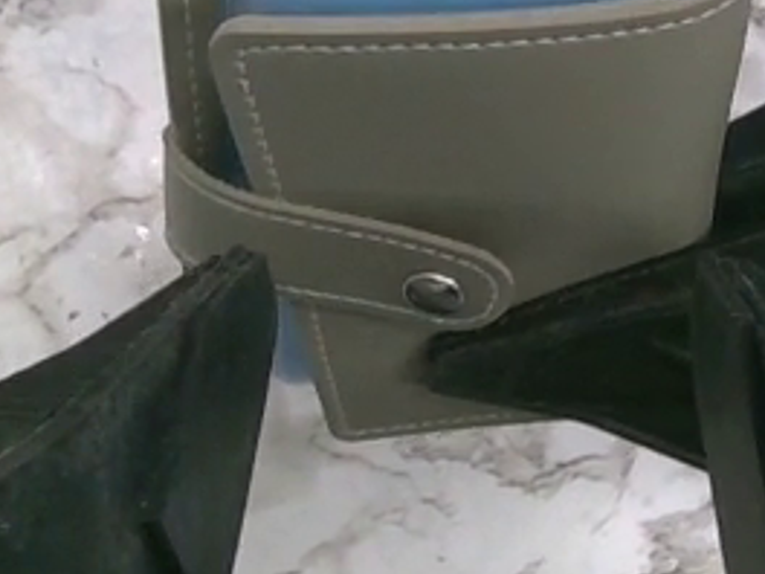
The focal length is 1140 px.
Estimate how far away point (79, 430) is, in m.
0.09
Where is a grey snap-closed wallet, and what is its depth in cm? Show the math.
Location: (447, 169)
Edge pixels: (166, 150), (716, 157)
Apparent span = √((716 − 166)² + (157 − 150)²) = 550 px
Physical span ≈ 8.0 cm
Distance = focal length × physical span / apparent span = 1140 × 8.0 / 550 = 16.6 cm
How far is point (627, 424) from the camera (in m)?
0.20
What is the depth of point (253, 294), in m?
0.14
